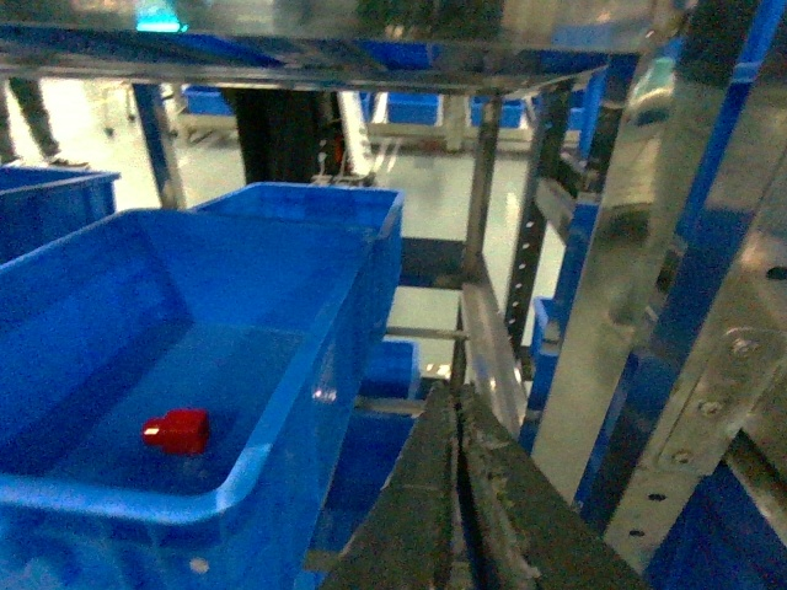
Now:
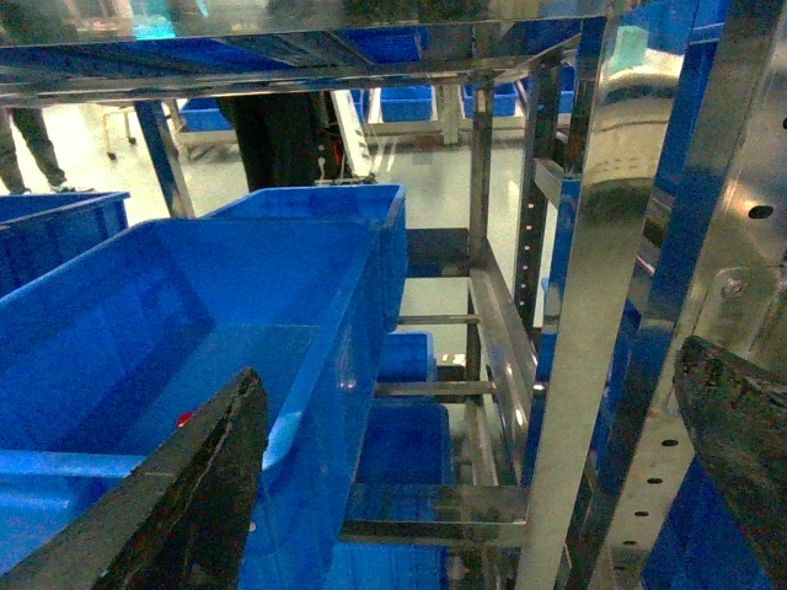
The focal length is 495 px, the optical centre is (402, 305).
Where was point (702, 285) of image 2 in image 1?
[709, 342]
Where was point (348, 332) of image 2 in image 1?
[331, 350]
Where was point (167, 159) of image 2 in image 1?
[162, 144]
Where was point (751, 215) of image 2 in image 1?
[770, 275]
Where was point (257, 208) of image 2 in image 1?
[251, 202]
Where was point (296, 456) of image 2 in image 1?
[261, 492]
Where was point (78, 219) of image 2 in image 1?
[62, 197]
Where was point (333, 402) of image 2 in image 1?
[308, 424]
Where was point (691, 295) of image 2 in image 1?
[696, 350]
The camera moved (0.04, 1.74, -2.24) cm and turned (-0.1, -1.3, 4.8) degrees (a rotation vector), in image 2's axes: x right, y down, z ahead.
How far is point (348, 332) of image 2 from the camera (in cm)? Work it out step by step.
In image 1: (331, 350)
Lens distortion: small
Without the rotation = (331, 350) rotated by (0.1, 1.3, -4.8) degrees = (346, 354)
Disparity in y = 354 − 332 = 22 px
Pixels from centre = 354 − 305 = 49 px
Depth = (focal length × move down − pixels from centre × move ahead) ÷ disparity = (495 × 1.74 − 49 × (-2.24)) ÷ 22 = (861.3 − (-109.76)) ÷ 22 = 971.06 ÷ 22 = 44.1 cm
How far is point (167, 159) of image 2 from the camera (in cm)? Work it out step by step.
In image 1: (162, 144)
Lens distortion: small
Without the rotation = (162, 144) rotated by (0.1, 1.3, -4.8) degrees = (163, 165)
Disparity in y = 165 − 159 = 6 px, too small to triangulate
Depth by eye ≈ 102.8 cm
